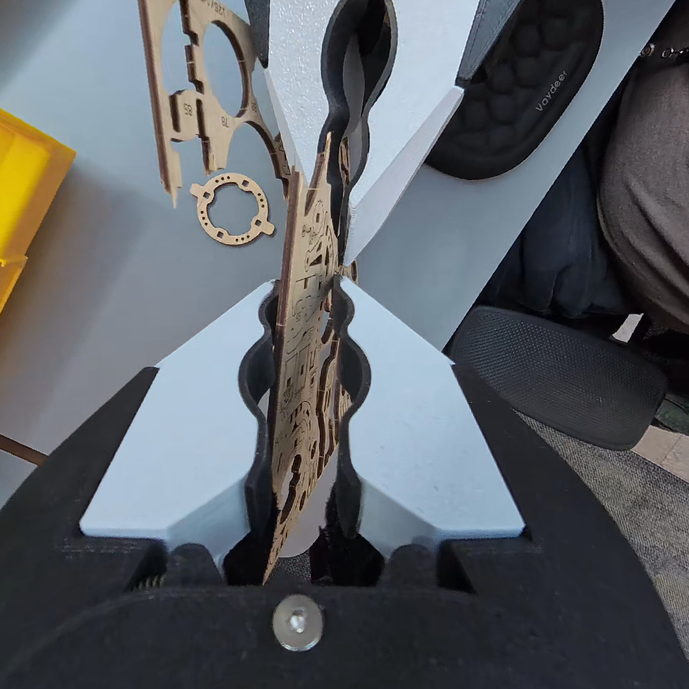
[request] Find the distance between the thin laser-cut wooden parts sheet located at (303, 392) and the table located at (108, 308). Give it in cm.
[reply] 17.3 cm.
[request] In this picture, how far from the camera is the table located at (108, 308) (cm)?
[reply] 25.0 cm.
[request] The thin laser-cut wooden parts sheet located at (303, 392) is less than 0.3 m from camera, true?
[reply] Yep.
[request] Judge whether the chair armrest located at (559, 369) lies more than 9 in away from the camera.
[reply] Yep.
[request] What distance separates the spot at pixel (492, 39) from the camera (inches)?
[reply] 4.4 in.
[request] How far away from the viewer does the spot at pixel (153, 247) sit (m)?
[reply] 0.245 m.
